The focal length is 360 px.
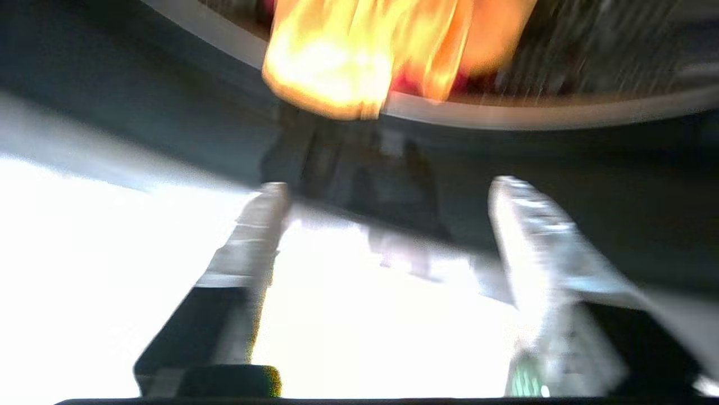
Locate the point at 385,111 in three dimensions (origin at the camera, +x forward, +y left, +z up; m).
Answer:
(0.283, -0.019, 0.072)

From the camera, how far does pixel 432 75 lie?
251 millimetres

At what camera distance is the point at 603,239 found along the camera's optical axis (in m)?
0.199

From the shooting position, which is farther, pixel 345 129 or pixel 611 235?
pixel 345 129

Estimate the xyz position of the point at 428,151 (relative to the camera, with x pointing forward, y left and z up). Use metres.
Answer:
(0.278, -0.051, 0.040)

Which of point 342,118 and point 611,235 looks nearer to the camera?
point 611,235

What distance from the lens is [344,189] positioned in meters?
0.282

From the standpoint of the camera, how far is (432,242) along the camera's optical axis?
10.53 inches

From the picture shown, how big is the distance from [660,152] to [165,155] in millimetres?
292

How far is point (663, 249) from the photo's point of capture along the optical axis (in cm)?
17.8

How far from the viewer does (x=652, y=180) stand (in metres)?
0.191

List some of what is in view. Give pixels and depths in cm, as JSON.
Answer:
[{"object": "orange cloth", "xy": [337, 62], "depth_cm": 25.1}]

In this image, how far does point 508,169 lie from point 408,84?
95 mm

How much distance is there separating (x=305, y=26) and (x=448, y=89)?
11.1 cm

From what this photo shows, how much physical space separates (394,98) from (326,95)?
0.171 feet

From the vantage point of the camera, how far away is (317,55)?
0.247 m

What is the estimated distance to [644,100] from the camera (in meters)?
0.207
